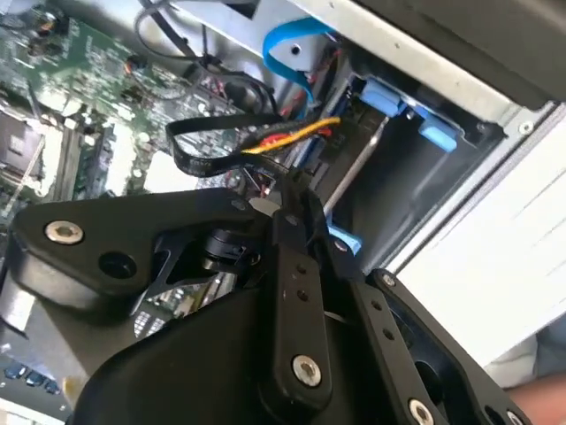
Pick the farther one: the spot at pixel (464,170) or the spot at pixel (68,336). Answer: The spot at pixel (464,170)
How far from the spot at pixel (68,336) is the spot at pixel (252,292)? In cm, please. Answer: 3.9 centimetres
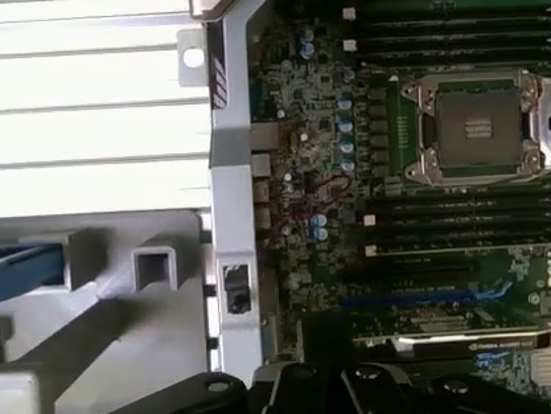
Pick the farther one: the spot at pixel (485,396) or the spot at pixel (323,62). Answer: The spot at pixel (323,62)
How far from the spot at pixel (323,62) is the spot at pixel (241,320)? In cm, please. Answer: 20.3 centimetres
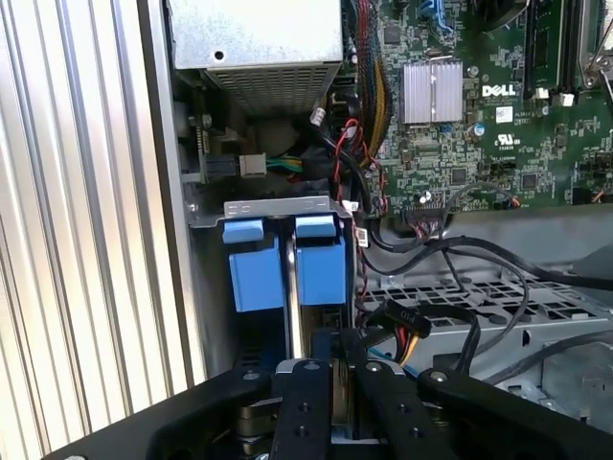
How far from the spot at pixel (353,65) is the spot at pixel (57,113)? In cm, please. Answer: 23.7 centimetres
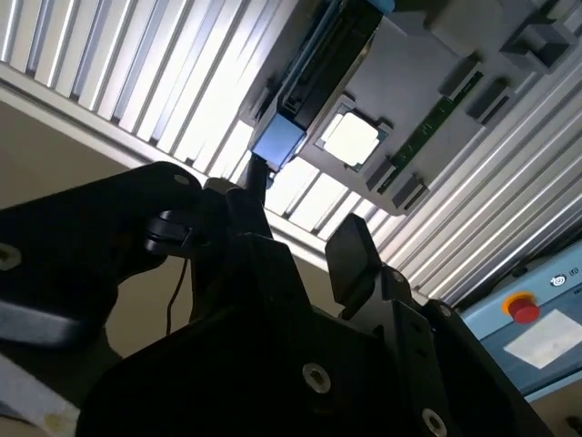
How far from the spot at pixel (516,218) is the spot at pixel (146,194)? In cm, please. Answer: 42.9 centimetres
